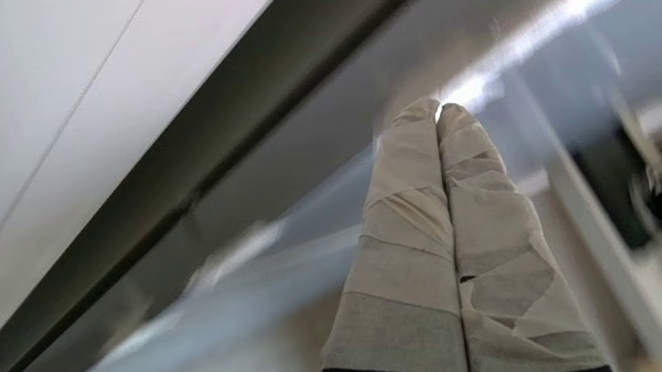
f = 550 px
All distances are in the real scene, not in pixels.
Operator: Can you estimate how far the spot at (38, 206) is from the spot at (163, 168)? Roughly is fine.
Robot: 80mm.
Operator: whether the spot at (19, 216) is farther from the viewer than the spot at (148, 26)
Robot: Yes.
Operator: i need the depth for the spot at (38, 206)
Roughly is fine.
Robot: 388mm.
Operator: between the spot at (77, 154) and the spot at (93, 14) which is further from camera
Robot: The spot at (77, 154).
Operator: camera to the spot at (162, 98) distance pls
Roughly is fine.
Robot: 346mm.
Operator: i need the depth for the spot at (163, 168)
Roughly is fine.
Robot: 414mm.
